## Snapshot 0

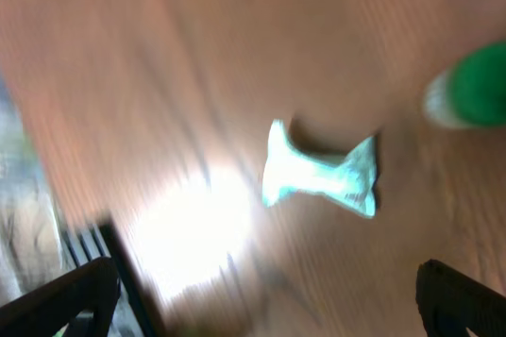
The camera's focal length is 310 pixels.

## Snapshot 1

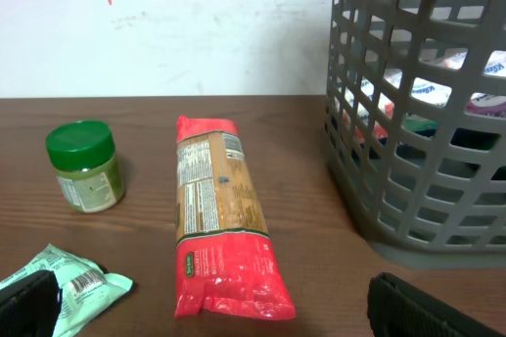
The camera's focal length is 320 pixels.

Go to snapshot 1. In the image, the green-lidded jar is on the left.
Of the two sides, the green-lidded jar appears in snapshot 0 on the right.
